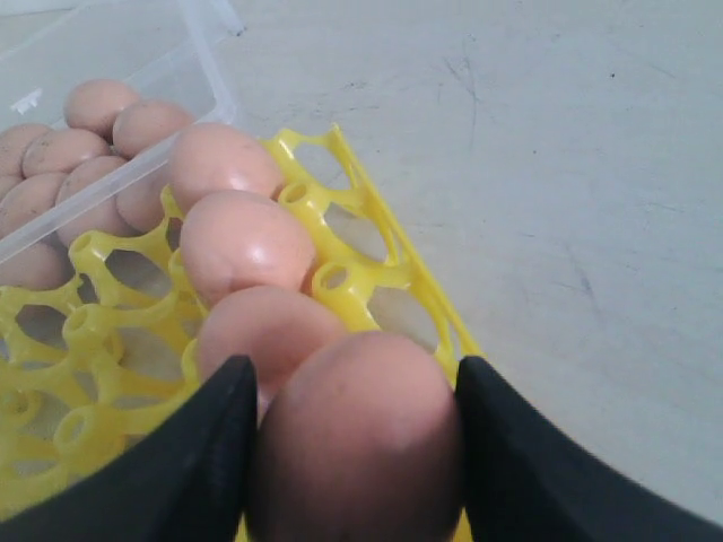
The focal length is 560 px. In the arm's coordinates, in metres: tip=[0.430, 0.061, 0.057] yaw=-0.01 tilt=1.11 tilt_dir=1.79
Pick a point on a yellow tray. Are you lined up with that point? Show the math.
Yellow tray: at (96, 366)
Going straight down, the gripper lands at: (357, 395)
Error right in the picture ≈ -0.123 m
Error up in the picture ≈ 0.050 m
Picture right, in the arm's axes = (cos(yaw), sin(yaw)) = (cos(-0.01), sin(-0.01)) = (1.000, -0.010)
Picture up, in the arm's axes = (-sin(yaw), cos(yaw)) = (0.010, 1.000)
Move = error right · picture right + error up · picture up = -0.123 · (1.000, -0.010) + 0.050 · (0.010, 1.000) = (-0.122, 0.051) m
New position = tip + move = (0.430, 0.061) + (-0.122, 0.051) = (0.308, 0.112) m
Distance to move = √((-0.122)² + 0.051²) = 0.132 m
Lined up (within 0.02 m)? 0.132 ≥ 0.02, so no
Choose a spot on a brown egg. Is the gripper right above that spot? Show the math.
Brown egg: at (242, 242)
Going straight down, the gripper lands at: (357, 395)
Error right in the picture ≈ -0.040 m
Error up in the picture ≈ 0.059 m
Picture right, in the arm's axes = (cos(yaw), sin(yaw)) = (cos(-0.01), sin(-0.01)) = (1.000, -0.010)
Picture up, in the arm's axes = (-sin(yaw), cos(yaw)) = (0.010, 1.000)
Move = error right · picture right + error up · picture up = -0.040 · (1.000, -0.010) + 0.059 · (0.010, 1.000) = (-0.039, 0.059) m
New position = tip + move = (0.430, 0.061) + (-0.039, 0.059) = (0.391, 0.120) m
Distance to move = √((-0.039)² + 0.059²) = 0.071 m
Lined up (within 0.02 m)? 0.071 ≥ 0.02, so no
